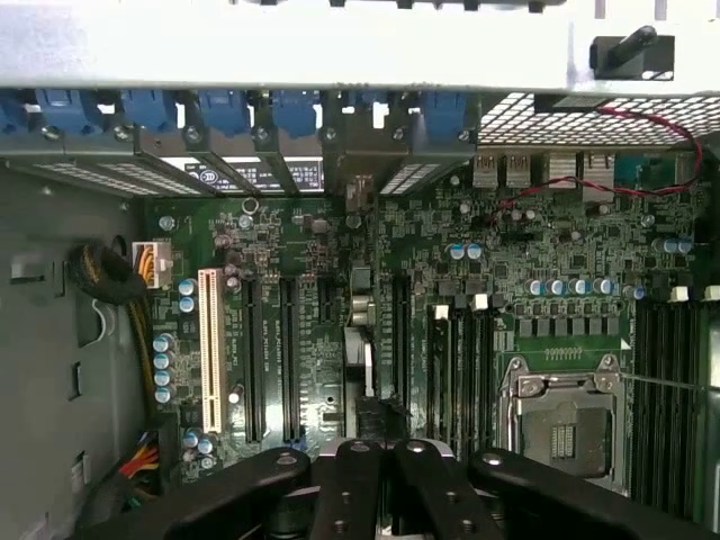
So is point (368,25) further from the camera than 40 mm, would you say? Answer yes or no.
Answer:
Yes.
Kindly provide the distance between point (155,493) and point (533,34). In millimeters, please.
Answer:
247 mm.
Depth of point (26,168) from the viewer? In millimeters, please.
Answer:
143 mm.
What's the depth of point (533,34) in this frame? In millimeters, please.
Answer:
95 mm.
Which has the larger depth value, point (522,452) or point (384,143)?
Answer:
Point (522,452).
